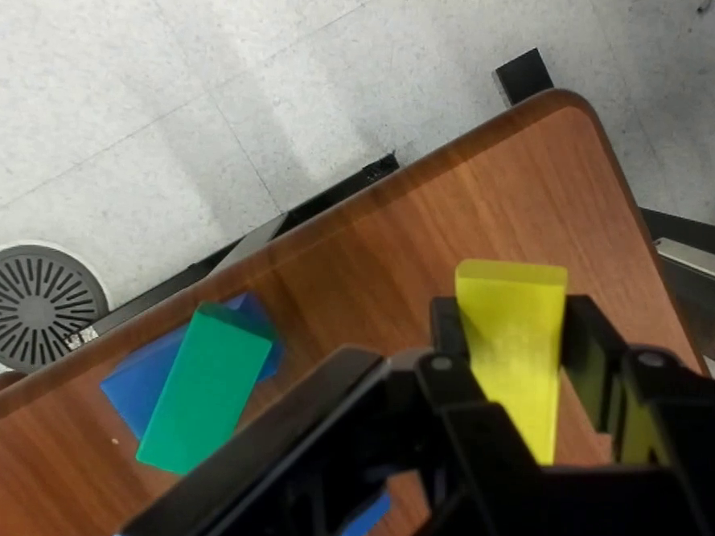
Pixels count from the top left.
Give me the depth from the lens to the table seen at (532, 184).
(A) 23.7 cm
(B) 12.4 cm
(A)
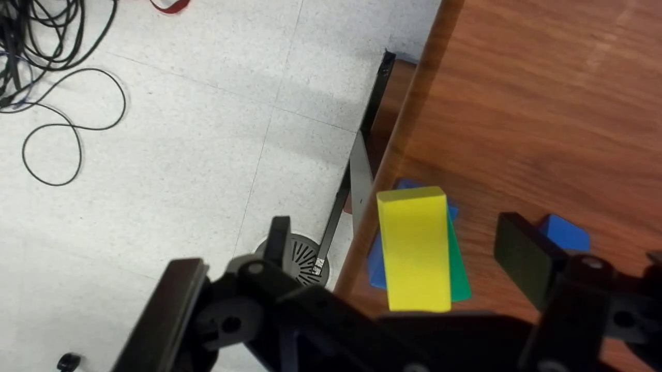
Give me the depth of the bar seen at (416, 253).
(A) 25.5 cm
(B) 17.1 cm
(B)
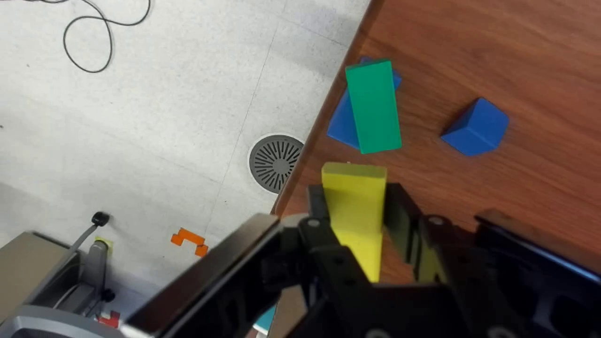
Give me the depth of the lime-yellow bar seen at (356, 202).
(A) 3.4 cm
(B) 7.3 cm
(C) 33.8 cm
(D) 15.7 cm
(D)
